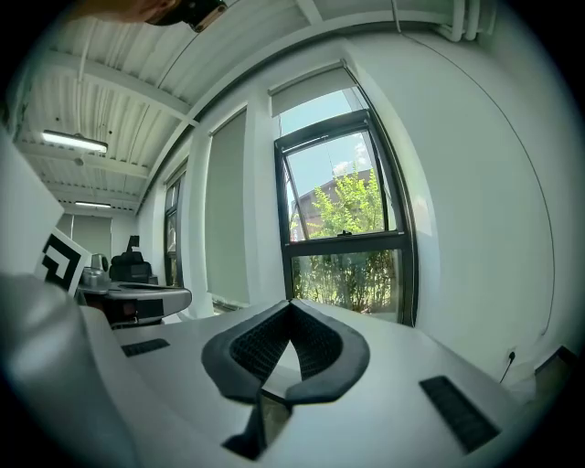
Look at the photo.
Order pixel (186, 195) and pixel (405, 250) by distance to the camera: which is closest?
=> pixel (405, 250)
